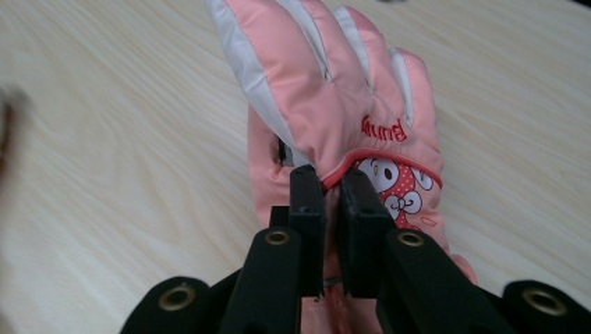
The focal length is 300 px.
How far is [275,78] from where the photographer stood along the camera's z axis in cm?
10.5

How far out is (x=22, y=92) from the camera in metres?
0.23

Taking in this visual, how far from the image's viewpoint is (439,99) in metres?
0.22

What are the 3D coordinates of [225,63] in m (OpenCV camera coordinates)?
(-0.055, -0.083, 0.240)

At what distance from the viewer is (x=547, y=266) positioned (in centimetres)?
17.2

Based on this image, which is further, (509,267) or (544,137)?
(544,137)

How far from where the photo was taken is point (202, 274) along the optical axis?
6.87 inches

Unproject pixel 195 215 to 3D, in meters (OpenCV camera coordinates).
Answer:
(-0.062, 0.030, 0.189)

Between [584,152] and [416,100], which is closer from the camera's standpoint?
[416,100]

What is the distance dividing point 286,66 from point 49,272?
0.19 metres

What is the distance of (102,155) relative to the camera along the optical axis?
208 mm

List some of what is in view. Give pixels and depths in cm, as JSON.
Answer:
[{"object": "pink glove", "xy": [335, 105], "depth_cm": 10.8}]

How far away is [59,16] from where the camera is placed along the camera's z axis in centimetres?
26.7

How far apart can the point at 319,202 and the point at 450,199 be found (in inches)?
5.54

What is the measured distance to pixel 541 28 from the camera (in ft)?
0.82

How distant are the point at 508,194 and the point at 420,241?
0.16 meters

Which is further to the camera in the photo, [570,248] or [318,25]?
[570,248]

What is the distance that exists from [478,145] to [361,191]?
0.16 metres
